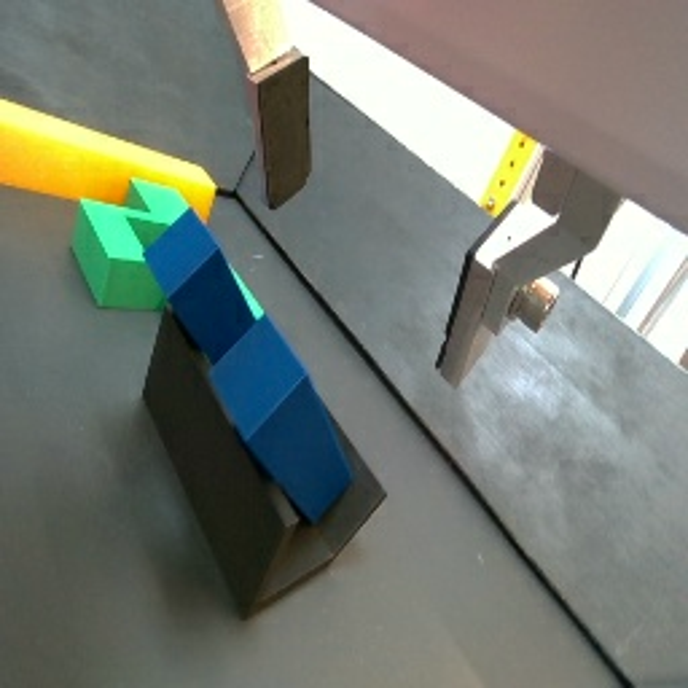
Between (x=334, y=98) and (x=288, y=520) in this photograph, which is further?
(x=334, y=98)

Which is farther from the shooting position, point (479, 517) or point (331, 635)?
point (479, 517)

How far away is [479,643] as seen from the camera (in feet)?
0.82

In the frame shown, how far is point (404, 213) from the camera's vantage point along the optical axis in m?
0.50

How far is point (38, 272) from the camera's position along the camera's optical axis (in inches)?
10.75

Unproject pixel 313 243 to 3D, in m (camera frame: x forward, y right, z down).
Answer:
(0.501, -0.027, -0.093)

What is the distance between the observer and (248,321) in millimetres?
230

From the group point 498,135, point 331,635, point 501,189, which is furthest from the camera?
point 498,135

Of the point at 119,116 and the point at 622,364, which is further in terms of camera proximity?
the point at 119,116

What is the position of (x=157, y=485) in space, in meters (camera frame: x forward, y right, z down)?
(0.213, -0.091, 0.053)

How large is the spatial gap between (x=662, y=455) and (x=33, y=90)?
60.3 cm

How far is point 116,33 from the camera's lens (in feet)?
1.46

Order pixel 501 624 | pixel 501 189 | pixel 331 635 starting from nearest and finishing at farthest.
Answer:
pixel 331 635 → pixel 501 624 → pixel 501 189

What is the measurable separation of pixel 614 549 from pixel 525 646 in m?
0.11

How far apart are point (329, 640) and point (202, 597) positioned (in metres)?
0.06

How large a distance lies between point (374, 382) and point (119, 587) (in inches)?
10.79

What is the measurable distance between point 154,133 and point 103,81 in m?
0.06

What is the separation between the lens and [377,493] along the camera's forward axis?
0.779 feet

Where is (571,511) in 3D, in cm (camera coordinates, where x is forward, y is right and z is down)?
(33.8, 19.1, 10.0)

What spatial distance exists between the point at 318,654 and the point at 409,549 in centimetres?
9.8

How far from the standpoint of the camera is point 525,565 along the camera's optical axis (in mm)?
330

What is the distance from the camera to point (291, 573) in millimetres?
209

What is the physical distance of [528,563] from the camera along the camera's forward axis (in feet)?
1.10
